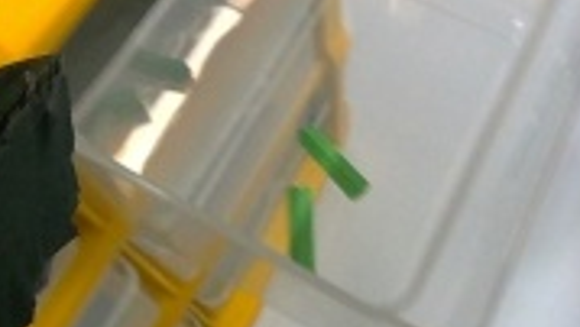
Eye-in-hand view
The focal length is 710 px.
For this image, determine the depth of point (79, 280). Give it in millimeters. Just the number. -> 200
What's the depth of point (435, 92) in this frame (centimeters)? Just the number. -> 44.7
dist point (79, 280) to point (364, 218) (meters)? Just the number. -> 0.243
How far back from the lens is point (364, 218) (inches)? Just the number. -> 16.6
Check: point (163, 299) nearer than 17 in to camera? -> Yes
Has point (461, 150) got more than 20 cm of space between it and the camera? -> Yes
